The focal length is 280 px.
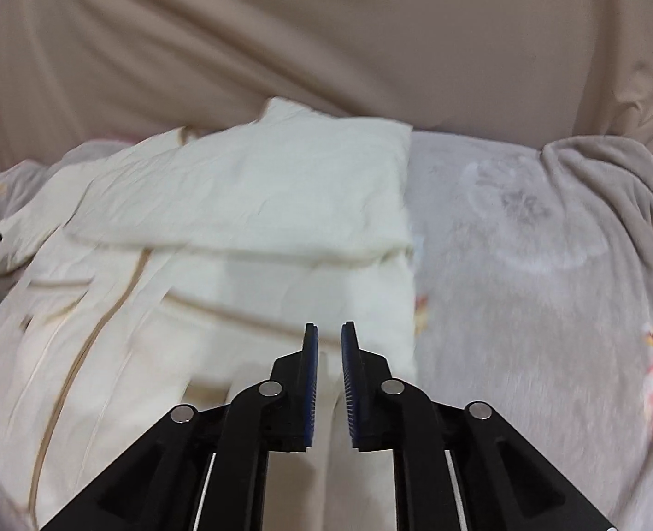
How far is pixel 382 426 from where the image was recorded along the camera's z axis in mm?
68

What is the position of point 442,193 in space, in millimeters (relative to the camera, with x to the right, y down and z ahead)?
(125, -78, 284)

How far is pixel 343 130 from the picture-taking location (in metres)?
0.290

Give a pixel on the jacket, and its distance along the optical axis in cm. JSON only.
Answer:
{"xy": [243, 211], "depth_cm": 21.9}

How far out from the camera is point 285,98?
34.1 cm

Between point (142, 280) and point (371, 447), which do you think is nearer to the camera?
point (371, 447)

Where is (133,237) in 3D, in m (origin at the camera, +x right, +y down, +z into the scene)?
(-0.188, -0.027, 0.231)

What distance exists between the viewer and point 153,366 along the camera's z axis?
14.4cm

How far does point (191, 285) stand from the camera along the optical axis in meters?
0.189

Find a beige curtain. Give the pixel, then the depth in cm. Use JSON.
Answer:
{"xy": [326, 36], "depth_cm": 25.8}

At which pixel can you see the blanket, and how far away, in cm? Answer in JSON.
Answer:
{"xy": [533, 276], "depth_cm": 21.1}

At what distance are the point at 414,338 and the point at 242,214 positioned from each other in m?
0.161

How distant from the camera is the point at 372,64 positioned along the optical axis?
28.7cm

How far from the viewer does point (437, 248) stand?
242mm

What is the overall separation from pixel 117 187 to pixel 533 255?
497 mm

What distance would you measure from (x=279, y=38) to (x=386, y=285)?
1.030 feet

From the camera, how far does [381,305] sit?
0.579ft

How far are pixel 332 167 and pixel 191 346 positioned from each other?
0.184 meters

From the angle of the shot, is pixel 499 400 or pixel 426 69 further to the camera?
pixel 426 69

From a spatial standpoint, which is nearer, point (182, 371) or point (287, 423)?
point (287, 423)
